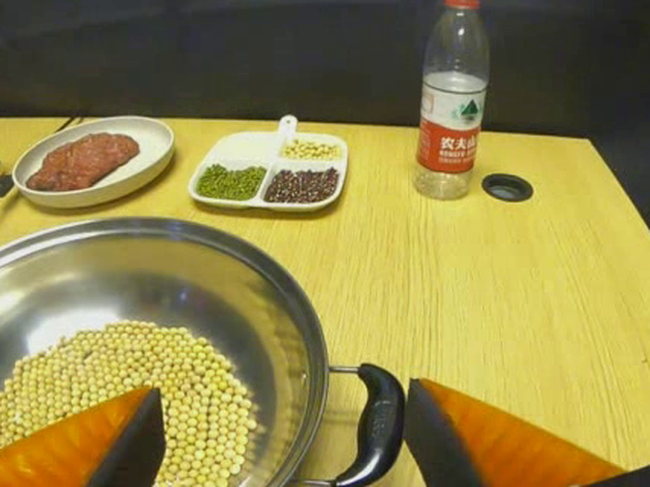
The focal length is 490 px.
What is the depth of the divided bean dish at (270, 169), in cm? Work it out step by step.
True size ≈ 16.2 cm
Opposite edges: (205, 158), (347, 168)
Size in pixels = √((347 − 205)² + (168 − 158)²) = 142 px
Distance = focal length × true size ÷ size in pixels = 490 × 16.2 ÷ 142 = 55.9 cm
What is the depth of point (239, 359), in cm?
28.5
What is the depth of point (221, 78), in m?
0.646
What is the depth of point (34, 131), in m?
0.707
